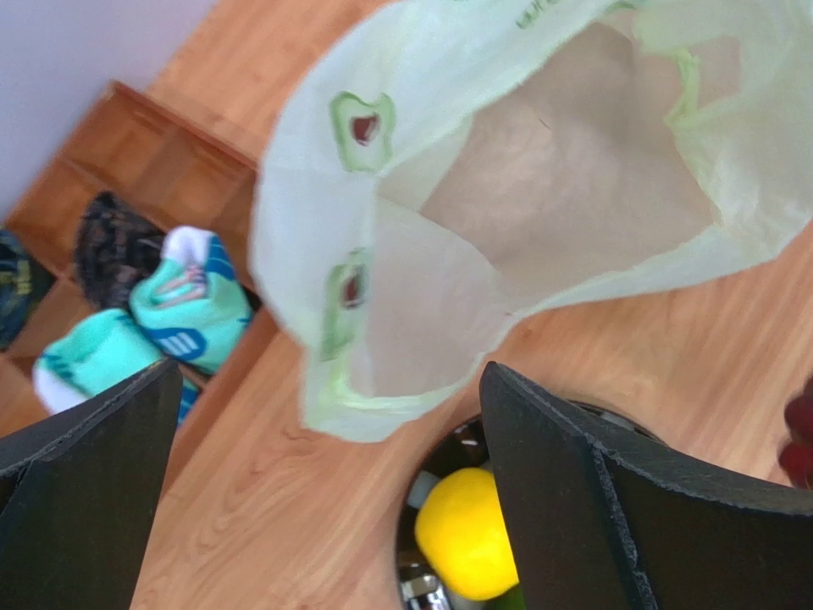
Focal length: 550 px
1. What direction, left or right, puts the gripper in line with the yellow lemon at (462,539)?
right
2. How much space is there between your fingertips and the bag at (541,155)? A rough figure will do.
approximately 40 centimetres
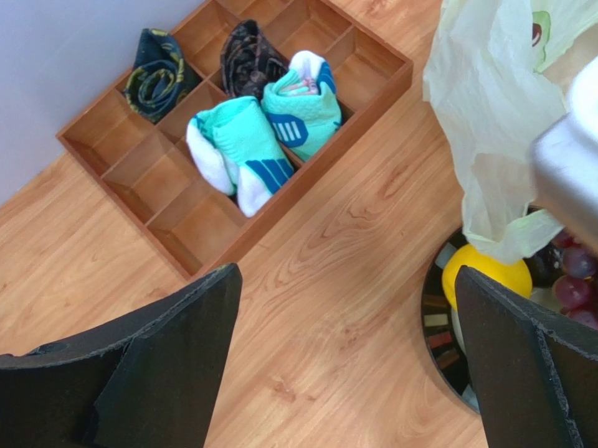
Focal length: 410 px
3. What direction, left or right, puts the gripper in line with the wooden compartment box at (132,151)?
left
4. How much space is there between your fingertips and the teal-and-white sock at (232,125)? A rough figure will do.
approximately 31 centimetres
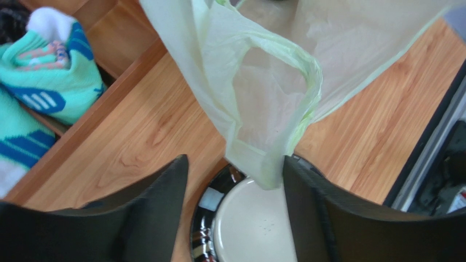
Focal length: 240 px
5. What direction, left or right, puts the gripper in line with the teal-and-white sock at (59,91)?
left
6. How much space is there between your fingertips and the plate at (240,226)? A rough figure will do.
approximately 22 centimetres
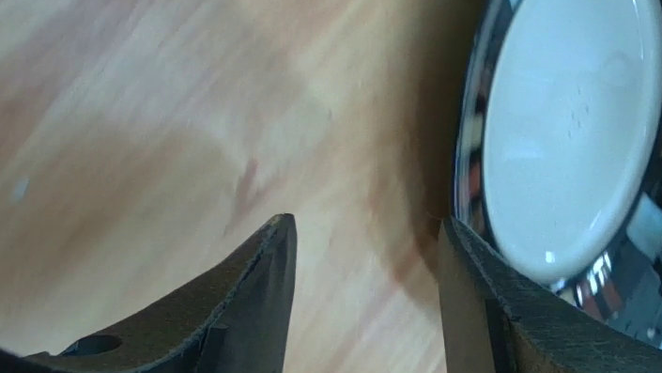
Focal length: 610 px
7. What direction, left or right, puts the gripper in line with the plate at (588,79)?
right
